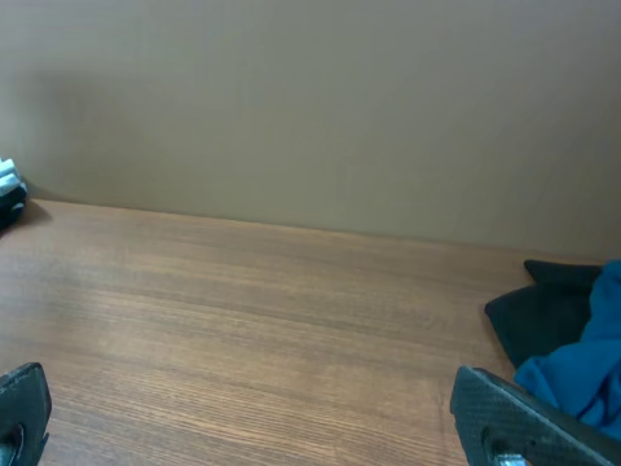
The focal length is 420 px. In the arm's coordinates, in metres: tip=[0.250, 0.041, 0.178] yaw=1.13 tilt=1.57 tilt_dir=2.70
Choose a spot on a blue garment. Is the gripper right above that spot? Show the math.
Blue garment: pixel (604, 379)
Going straight down, the gripper lands: below the image
Gap right in the image: about 0.229 m
Gap up in the image: about 0.139 m
Image right, in the arm's axes = (cos(yaw), sin(yaw)) = (cos(1.13), sin(1.13)) = (0.427, 0.904)
Image up, in the arm's axes = (-sin(yaw), cos(yaw)) = (-0.904, 0.427)
Move = gap right * image right + gap up * image up = 0.229 * (0.427, 0.904) + 0.139 * (-0.904, 0.427) = (-0.028, 0.266) m
Target = tip + move = (0.250, 0.041) + (-0.028, 0.266) = (0.222, 0.307) m
Distance to move = sqrt((-0.028)^2 + 0.266^2) = 0.267 m
Lined up (within 0.02 m)? 0.267 >= 0.02, so no
